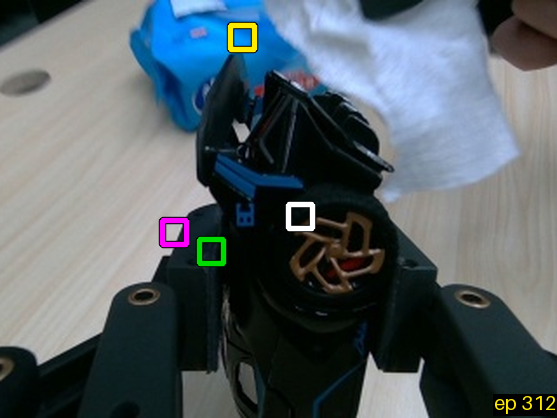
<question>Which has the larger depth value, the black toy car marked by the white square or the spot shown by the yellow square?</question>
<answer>The spot shown by the yellow square.</answer>
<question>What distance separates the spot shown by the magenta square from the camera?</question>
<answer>23.9 centimeters.</answer>
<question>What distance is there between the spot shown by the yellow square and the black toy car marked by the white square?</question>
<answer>24.2 centimeters.</answer>
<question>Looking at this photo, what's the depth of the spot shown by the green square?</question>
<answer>7.9 centimeters.</answer>
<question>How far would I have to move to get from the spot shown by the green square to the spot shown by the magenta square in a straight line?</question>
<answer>16.9 centimeters.</answer>
